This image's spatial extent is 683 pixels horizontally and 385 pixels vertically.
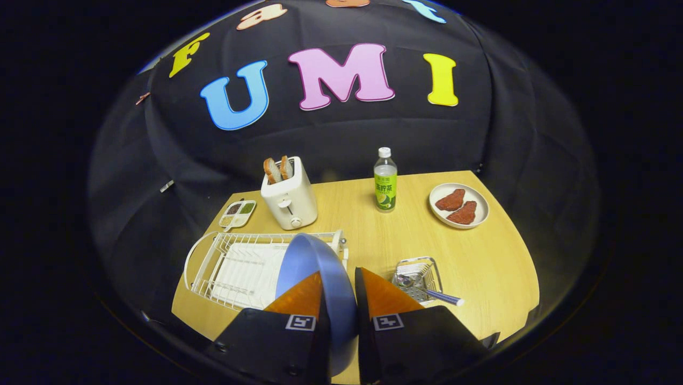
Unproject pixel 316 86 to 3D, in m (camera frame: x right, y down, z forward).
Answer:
(-0.088, -0.417, 0.497)

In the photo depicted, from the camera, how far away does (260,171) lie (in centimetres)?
70.6

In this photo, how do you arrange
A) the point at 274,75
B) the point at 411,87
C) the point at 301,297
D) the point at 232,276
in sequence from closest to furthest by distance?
the point at 301,297 < the point at 232,276 < the point at 274,75 < the point at 411,87

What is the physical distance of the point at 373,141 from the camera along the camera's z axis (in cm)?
64.4

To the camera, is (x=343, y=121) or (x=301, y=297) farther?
(x=343, y=121)

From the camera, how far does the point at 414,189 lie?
1.879 ft

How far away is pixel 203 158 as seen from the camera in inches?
24.86

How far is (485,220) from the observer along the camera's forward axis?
362 millimetres

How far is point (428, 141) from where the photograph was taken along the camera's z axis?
25.46 inches

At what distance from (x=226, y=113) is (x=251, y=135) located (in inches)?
6.43

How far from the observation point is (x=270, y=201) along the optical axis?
1.386 feet

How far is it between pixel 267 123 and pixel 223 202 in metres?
0.572

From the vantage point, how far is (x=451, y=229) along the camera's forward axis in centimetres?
40.2

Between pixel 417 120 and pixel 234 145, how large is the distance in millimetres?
746

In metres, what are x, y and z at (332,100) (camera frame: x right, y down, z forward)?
(-0.034, -0.368, 0.533)

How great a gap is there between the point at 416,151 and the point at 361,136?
0.251 meters

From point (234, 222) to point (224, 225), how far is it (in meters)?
0.057

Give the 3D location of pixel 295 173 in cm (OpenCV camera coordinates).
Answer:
(-12.4, -6.0, 46.1)

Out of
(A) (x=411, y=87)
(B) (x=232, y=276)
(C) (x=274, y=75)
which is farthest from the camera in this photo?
(A) (x=411, y=87)

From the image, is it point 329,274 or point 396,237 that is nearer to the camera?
point 329,274

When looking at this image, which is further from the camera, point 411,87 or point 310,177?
point 310,177

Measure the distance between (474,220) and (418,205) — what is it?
18.9 cm

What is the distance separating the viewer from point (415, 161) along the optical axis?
27.77 inches
